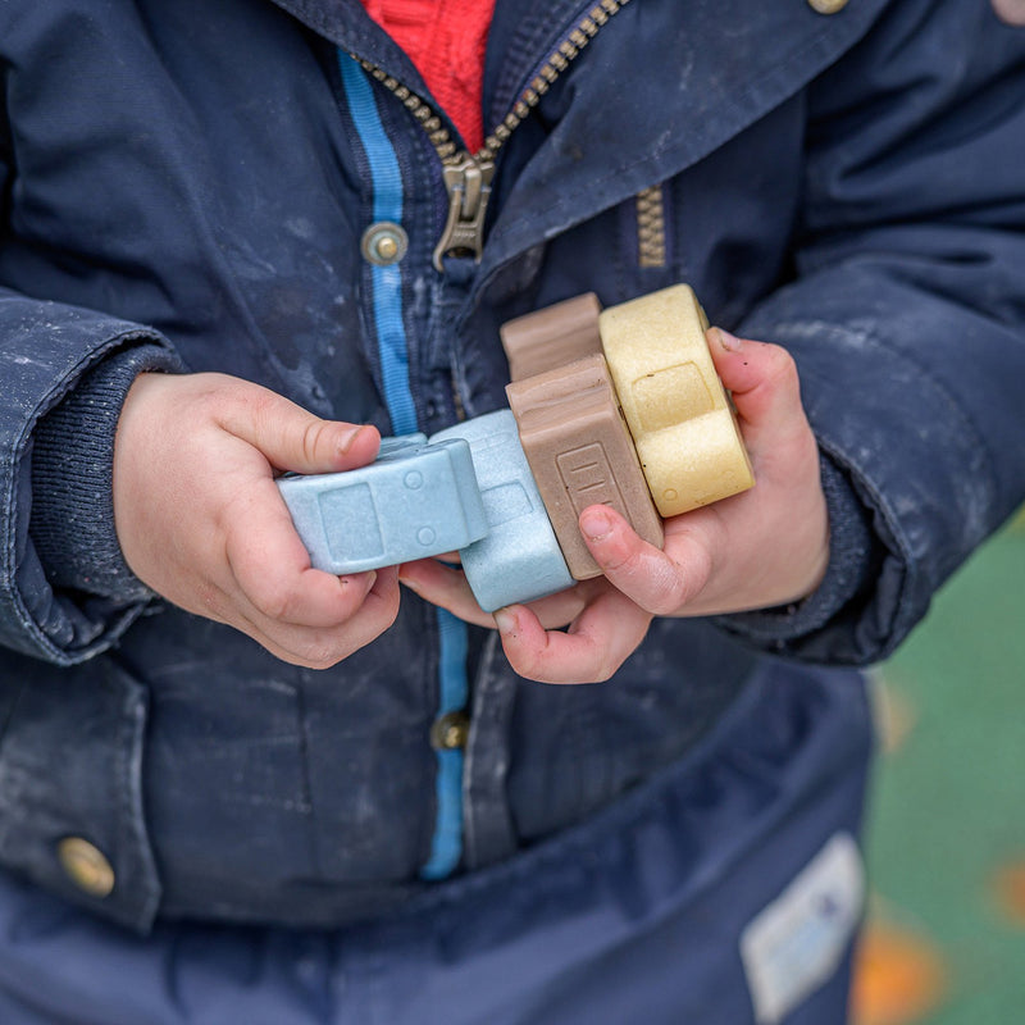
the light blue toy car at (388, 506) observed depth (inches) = 18.4
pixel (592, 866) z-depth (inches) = 25.7
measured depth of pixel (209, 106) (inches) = 21.5
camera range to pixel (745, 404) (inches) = 20.6
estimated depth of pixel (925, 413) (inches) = 22.9
